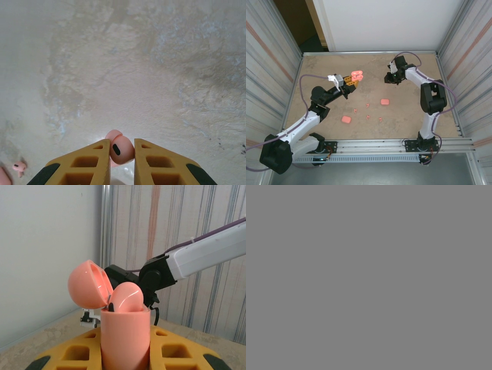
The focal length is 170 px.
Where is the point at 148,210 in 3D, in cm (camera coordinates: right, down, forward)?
(11.8, -30.7, 76.4)

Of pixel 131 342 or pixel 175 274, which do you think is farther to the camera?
pixel 175 274

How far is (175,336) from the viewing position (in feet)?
0.249

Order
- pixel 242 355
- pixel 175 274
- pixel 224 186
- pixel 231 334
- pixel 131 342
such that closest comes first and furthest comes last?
pixel 131 342 < pixel 175 274 < pixel 242 355 < pixel 224 186 < pixel 231 334

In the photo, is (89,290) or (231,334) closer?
(89,290)

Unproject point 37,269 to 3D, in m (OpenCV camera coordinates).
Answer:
(-0.341, -0.032, 0.672)

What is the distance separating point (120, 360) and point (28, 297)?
706 millimetres

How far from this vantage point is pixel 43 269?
69.4 centimetres

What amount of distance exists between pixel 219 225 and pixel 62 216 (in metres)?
0.639

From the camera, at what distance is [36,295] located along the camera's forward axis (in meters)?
0.693

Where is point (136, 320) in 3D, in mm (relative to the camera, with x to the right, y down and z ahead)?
(5, 16, 63)

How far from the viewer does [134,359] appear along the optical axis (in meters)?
0.064

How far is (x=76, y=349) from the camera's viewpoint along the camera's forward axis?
2.79 inches

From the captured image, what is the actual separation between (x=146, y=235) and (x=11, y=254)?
555mm

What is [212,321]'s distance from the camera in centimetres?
71.8

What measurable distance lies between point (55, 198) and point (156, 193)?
1.410ft

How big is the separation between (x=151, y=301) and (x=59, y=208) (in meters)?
0.571

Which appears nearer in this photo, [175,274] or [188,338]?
[175,274]

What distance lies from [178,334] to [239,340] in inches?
10.22

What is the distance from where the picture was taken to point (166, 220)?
0.736 m

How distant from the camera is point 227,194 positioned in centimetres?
60.7

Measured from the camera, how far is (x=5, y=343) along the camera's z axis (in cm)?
62.4

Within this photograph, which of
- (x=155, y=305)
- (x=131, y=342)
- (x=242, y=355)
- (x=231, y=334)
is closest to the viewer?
(x=131, y=342)
